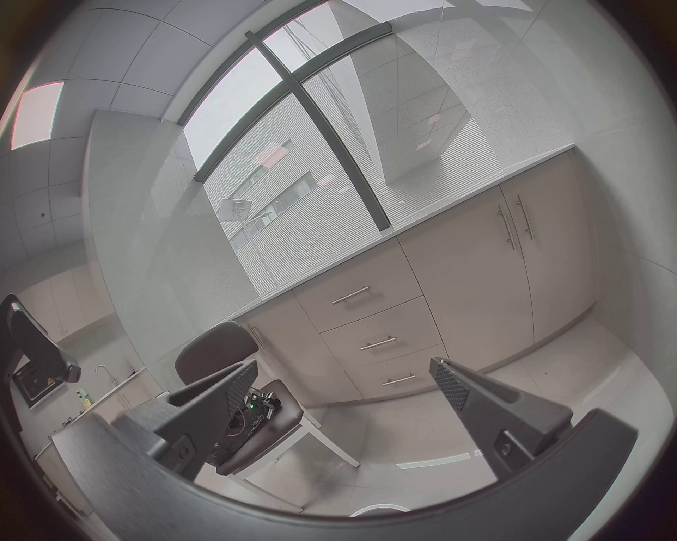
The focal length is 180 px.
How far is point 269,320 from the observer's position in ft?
2.628

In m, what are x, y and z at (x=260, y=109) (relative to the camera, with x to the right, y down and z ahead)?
(-0.572, -1.170, 0.983)

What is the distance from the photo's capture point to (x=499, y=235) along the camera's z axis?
443mm

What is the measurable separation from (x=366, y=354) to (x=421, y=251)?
0.460m

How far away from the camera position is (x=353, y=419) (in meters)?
0.810

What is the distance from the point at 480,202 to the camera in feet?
1.438

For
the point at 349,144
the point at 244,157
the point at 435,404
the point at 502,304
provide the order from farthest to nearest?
the point at 244,157 → the point at 349,144 → the point at 435,404 → the point at 502,304

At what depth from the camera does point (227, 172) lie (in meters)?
1.217

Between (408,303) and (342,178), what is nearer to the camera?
(408,303)

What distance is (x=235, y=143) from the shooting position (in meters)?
1.137

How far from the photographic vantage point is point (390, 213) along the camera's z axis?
0.958 m

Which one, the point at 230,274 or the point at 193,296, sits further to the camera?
the point at 230,274

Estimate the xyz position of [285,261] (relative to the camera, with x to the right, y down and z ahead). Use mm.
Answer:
(-384, -68, 1263)

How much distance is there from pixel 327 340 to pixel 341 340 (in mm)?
61

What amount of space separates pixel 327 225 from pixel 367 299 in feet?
2.003

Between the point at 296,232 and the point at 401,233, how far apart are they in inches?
31.50

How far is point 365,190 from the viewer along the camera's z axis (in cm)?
92.3

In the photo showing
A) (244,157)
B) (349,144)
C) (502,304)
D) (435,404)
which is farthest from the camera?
(244,157)

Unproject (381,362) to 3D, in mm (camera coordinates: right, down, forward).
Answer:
(175, 379, 699)

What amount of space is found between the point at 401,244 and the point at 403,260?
5.1 cm

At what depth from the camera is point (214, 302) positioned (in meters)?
1.129

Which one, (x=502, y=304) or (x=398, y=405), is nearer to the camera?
(x=502, y=304)

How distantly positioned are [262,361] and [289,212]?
89.7 cm
